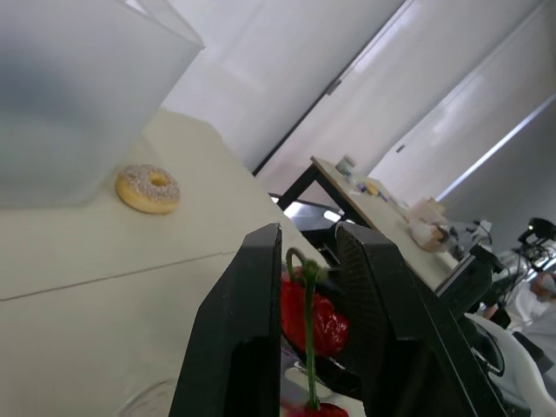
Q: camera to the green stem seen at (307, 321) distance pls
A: 9.3 centimetres
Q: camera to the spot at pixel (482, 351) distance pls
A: 19.2 centimetres
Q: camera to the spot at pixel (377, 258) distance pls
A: 7.3 centimetres
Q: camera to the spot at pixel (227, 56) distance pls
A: 90.7 centimetres
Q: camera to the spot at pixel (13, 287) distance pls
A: 27.2 centimetres
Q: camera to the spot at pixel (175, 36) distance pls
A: 29.5 centimetres
